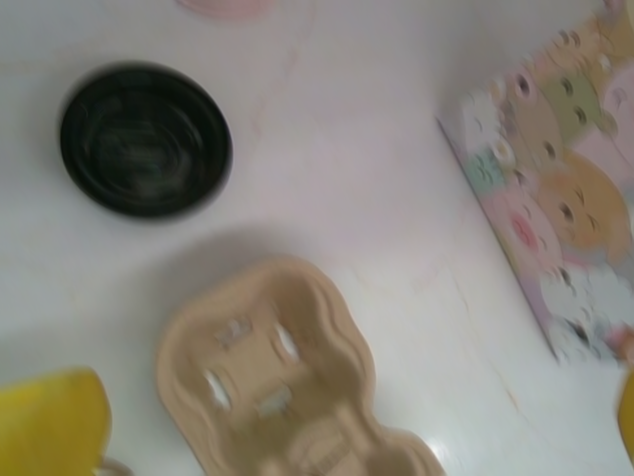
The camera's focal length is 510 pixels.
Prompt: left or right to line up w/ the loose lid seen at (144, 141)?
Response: Left.

